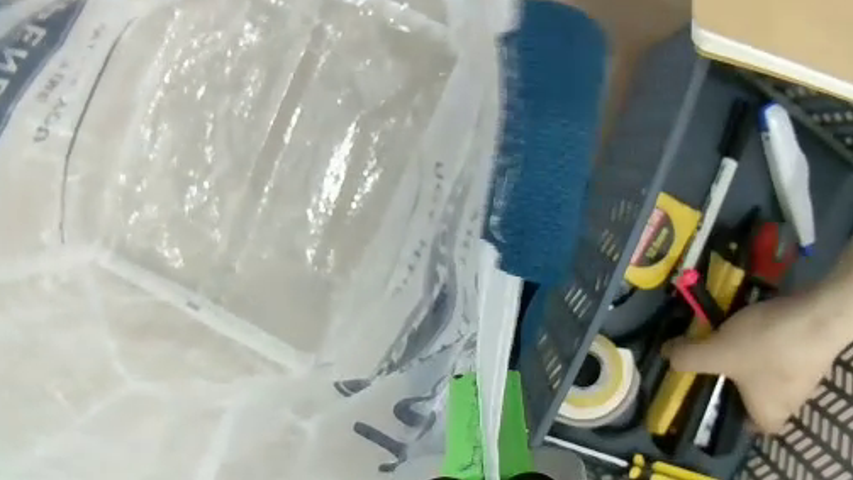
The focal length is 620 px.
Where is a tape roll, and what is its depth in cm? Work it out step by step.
Location: (601, 399)
Edges: (589, 426), (626, 350)
Apparent span = √((626 - 589)² + (426 - 350)²) = 85 px
Real span ≈ 4.8 cm
Depth = focal length × real span / apparent span = 620 × 4.8 / 85 = 35.0 cm
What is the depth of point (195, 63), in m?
0.267
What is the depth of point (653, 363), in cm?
33.0
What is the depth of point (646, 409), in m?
0.332
